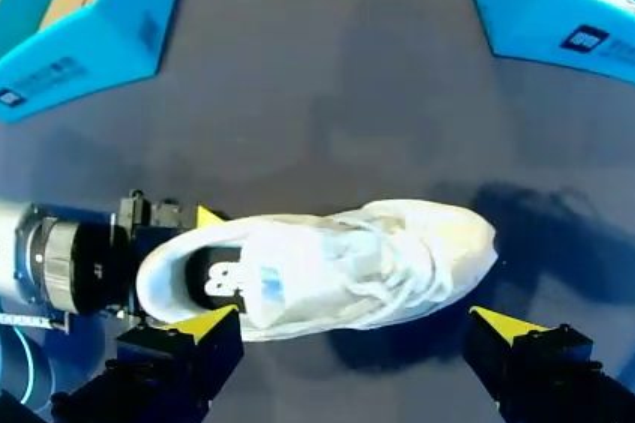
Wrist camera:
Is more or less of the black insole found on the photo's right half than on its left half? less
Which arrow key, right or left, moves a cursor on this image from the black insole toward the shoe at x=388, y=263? right
